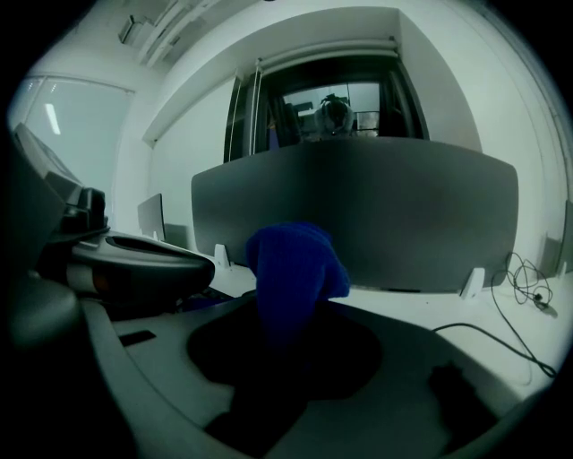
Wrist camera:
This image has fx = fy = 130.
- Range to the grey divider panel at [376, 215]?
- approximately 178mm
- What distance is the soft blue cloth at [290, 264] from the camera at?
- approximately 57mm
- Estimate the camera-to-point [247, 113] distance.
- approximately 576mm
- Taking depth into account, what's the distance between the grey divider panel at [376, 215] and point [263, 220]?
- approximately 196mm
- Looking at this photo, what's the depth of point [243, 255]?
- approximately 298mm
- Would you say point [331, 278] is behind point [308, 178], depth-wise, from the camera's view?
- no
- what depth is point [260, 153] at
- approximately 242mm
